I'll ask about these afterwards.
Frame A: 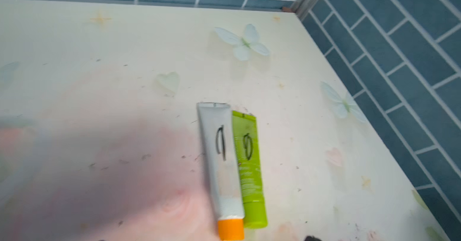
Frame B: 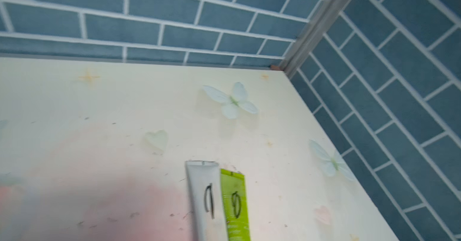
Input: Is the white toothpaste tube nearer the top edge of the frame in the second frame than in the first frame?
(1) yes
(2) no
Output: 2
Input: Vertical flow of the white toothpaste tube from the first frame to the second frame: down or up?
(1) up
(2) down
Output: 2
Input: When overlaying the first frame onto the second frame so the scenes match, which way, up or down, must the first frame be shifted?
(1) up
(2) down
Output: 2
